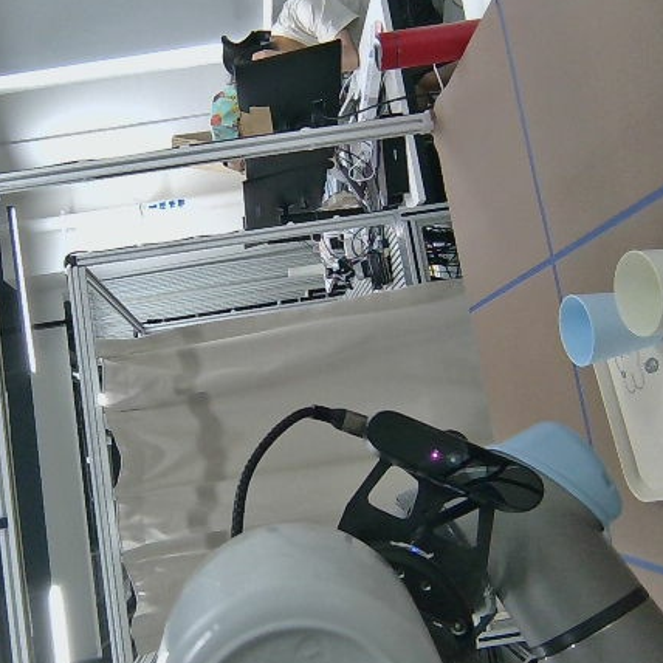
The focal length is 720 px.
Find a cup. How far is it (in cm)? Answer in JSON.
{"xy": [595, 335], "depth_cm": 71.2}
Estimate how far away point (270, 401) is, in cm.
194.2
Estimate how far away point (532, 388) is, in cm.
112.1
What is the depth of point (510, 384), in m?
1.214
